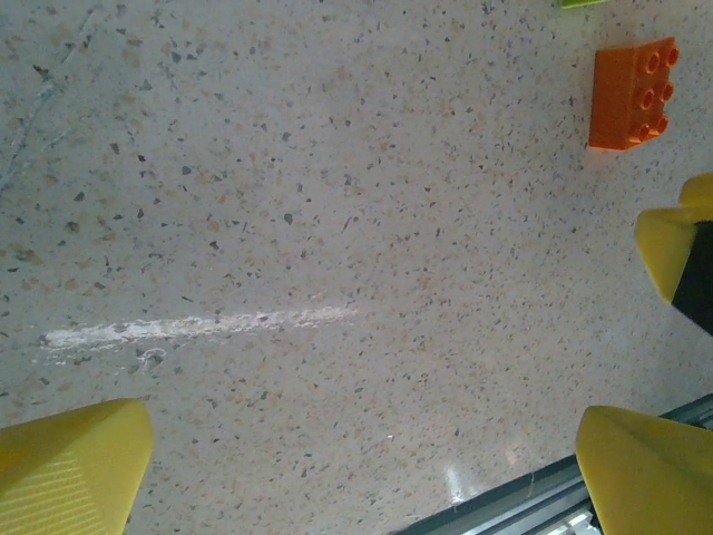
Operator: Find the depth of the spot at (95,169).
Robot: It's roughly 0.123 m from the lens.
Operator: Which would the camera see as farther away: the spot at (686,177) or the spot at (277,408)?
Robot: It's the spot at (686,177).
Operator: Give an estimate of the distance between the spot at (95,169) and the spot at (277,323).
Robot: Best guess: 0.082 m.
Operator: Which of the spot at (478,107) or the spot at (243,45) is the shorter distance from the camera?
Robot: The nearer one is the spot at (243,45).
